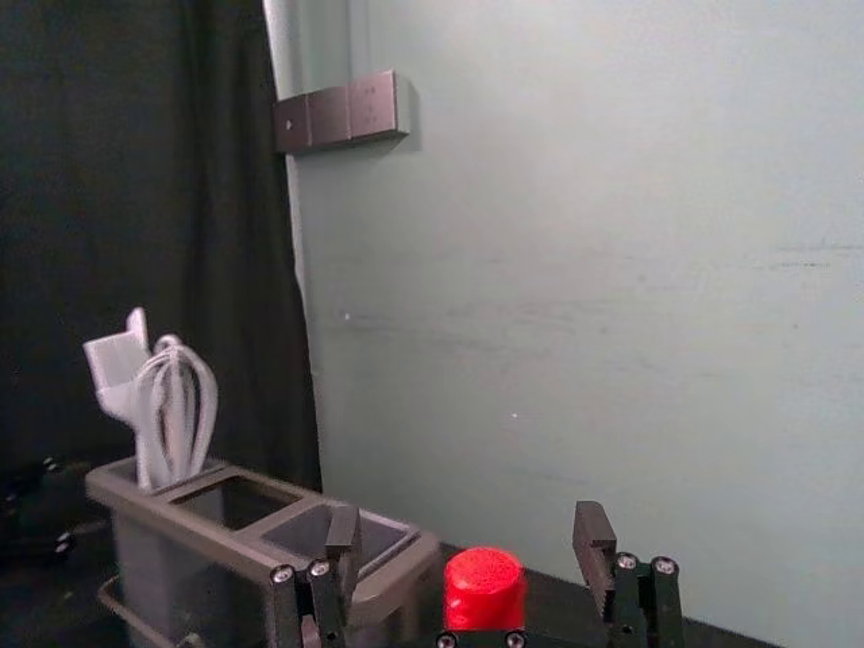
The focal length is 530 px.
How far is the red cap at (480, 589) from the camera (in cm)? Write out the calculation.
Physical size ≈ 3.1 cm
Opposite edges: (444, 589), (525, 589)
Size in pixels = 525 - 444 = 81 px
Distance = focal length × physical size / size in pixels = 530 × 3.1 / 81 = 20.3 cm
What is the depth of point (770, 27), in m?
0.567
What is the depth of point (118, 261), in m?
0.820
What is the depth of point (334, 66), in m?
0.884
